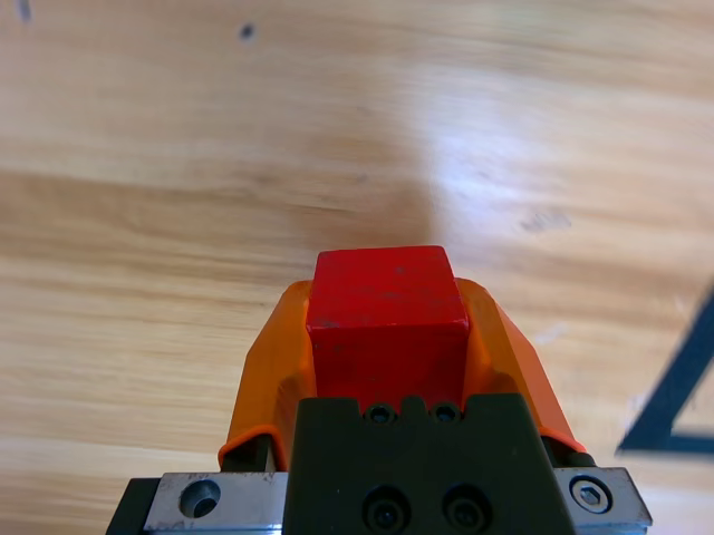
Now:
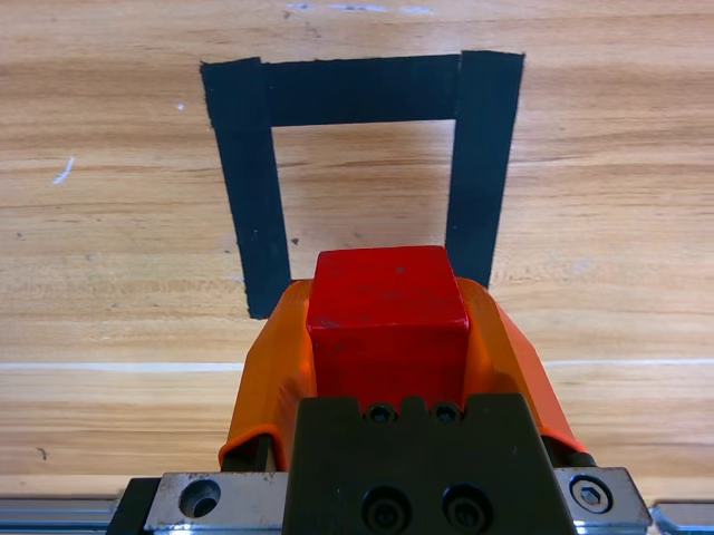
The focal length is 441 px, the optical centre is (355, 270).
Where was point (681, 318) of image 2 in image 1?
out of view
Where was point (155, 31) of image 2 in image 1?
[699, 254]
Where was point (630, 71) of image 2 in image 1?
out of view
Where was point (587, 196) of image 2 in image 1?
out of view
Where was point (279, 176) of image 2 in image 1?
out of view
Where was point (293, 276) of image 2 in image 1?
[672, 427]
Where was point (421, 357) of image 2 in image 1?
moved
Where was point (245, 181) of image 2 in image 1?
[688, 358]
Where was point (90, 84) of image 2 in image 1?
[622, 279]
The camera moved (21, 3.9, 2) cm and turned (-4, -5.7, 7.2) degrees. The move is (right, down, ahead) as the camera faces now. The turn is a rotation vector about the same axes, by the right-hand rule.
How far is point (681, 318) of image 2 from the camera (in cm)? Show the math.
Match in image 1: out of view, so can't triangulate
Estimated depth: about 18.9 cm
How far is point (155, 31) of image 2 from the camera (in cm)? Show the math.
Match in image 1: (699, 254)
Lens distortion: small
With the camera's turn undone = (699, 254) rotated by (4, 5.7, -7.2) degrees = (772, 170)
Shift in x = 772 - 155 = 617 px
Pixels from centre = 772 - 355 = 417 px
Depth = (focal length * move right - pixels from centre * move ahead) / shift = (441 * 21 - 417 * 2) / 617 = (9261 - 834) / 617 = 8427 / 617 = 13.7 cm
